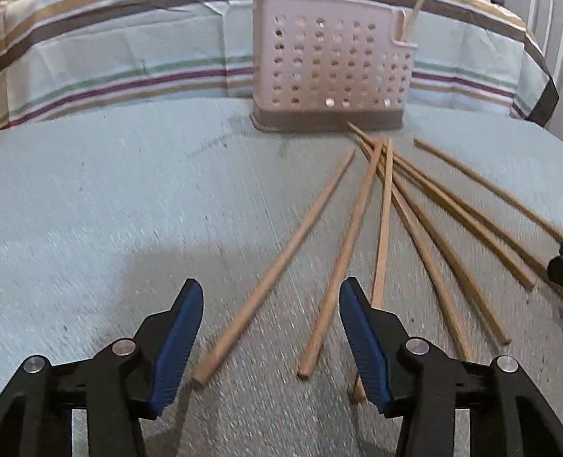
Is the grey table at <64, 209> more than 90 mm from where the picture was taken?
Answer:
Yes
How far back from the lens is the spot at <403, 407> in mm?
Answer:
Approx. 65 mm
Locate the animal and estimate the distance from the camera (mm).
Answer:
No animal in this image
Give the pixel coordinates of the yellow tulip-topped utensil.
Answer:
No yellow tulip-topped utensil visible
Locate a perforated pink plastic caddy and estimate the distance from the camera (mm).
Answer:
<331, 62>, 289 mm
Along the viewing direction, how far away is the spot at <84, 421> in mm?
Answer:
Approx. 100 mm
